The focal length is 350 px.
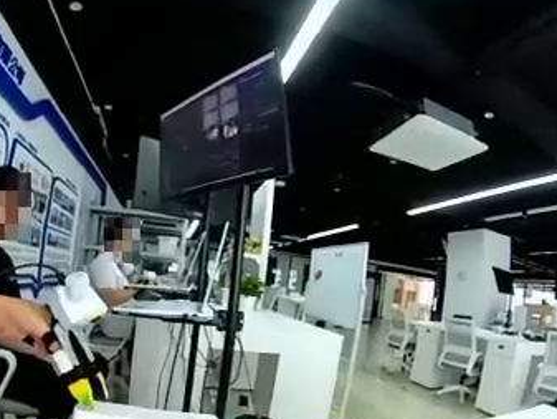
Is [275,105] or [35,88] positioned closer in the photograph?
[275,105]

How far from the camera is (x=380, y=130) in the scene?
3386 mm

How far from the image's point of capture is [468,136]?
2.92 meters

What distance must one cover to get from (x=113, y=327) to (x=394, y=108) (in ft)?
10.21

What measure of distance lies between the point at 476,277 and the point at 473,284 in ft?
0.45

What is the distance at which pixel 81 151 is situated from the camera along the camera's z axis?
12.684 ft

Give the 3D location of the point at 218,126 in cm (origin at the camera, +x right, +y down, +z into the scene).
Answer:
(-17.1, -25.6, 103.5)

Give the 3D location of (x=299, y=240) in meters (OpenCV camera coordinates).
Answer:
(0.360, 0.512, 5.770)

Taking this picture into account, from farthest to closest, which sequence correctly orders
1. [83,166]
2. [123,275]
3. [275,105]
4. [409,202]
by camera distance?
[409,202] > [83,166] > [123,275] > [275,105]

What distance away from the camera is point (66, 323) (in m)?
0.41

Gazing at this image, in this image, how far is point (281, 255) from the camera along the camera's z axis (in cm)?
571.5

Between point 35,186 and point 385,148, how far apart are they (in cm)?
344.3

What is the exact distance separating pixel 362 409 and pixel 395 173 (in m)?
3.08

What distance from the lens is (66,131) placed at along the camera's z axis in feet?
10.46

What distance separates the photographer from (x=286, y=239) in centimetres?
565.8

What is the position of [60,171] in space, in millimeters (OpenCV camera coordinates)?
(-2287, -502, 3189)

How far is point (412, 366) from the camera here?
3.84 meters

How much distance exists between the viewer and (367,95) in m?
3.10

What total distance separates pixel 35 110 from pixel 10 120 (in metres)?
0.45

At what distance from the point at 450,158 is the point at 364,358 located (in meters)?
3.18

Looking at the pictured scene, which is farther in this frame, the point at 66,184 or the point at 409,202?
the point at 409,202

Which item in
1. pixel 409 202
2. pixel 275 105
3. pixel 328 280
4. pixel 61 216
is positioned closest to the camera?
pixel 275 105

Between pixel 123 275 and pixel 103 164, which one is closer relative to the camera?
pixel 123 275
